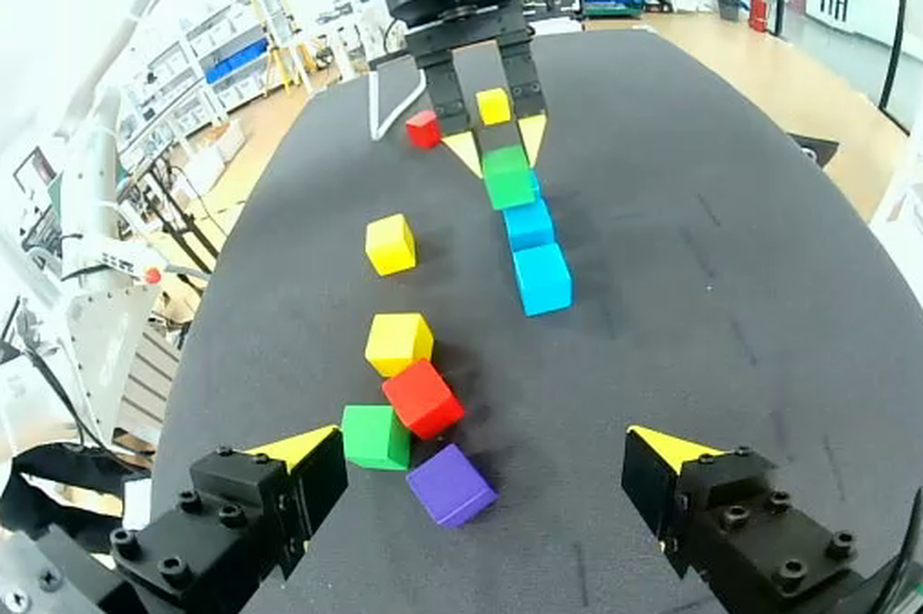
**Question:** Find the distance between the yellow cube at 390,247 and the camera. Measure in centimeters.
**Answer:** 27.2 centimeters

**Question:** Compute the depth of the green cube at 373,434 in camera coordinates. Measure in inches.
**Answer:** 7.3 inches

